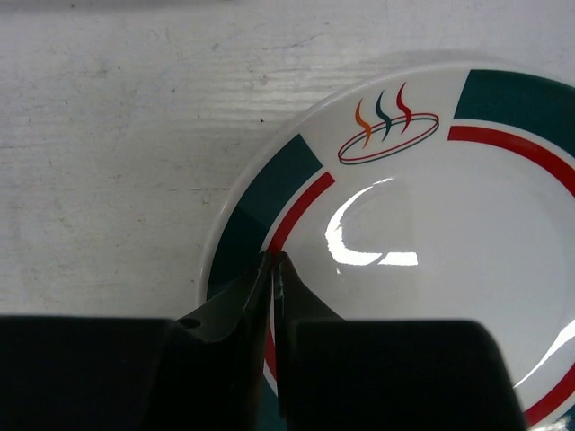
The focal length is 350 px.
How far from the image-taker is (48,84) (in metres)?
0.143

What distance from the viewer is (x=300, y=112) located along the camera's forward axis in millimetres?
147

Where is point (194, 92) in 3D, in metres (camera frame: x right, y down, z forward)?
(-0.039, -0.053, 0.145)

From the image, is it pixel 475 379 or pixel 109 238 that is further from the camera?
pixel 109 238

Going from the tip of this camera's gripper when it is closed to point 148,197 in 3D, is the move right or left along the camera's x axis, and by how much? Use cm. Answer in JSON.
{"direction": "left", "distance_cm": 5.5}

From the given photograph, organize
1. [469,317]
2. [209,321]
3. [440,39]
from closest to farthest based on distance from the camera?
[209,321] < [440,39] < [469,317]

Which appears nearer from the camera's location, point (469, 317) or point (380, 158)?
point (380, 158)

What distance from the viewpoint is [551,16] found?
139mm

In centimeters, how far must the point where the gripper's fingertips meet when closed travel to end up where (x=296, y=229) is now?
1.8

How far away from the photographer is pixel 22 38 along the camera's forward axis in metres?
0.139

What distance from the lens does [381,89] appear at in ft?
0.455

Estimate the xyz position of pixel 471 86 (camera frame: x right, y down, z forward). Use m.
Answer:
(0.072, -0.052, 0.136)

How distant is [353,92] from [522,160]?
0.258 feet

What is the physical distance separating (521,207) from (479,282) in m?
0.039

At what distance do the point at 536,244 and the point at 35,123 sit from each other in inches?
9.00

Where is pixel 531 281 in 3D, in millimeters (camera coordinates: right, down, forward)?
(116, 29, 166)

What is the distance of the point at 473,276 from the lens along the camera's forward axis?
164 millimetres

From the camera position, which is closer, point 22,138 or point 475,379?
point 475,379

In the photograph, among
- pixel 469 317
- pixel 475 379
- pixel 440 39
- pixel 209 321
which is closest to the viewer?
pixel 475 379

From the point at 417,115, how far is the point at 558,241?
0.300ft

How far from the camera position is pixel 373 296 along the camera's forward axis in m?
0.166

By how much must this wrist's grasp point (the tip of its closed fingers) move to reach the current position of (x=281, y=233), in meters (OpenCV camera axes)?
(0.004, -0.011, 0.006)

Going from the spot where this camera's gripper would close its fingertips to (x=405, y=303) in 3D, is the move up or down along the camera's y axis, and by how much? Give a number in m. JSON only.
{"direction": "down", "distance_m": 0.023}

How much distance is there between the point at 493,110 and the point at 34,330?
160 mm

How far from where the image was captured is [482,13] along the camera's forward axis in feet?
0.455

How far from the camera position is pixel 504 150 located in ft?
0.482

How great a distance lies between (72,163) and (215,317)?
0.375ft
